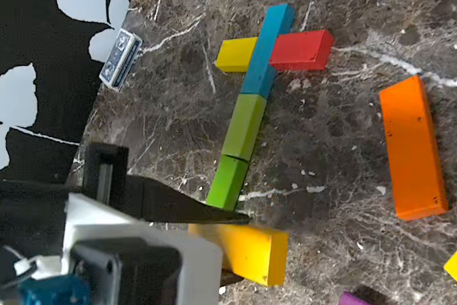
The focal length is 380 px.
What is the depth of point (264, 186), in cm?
34.8
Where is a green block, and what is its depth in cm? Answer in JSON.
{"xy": [248, 111], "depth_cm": 36.9}
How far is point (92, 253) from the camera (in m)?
0.122
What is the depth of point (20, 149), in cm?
68.0
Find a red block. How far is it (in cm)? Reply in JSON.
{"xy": [301, 50], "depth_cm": 34.3}
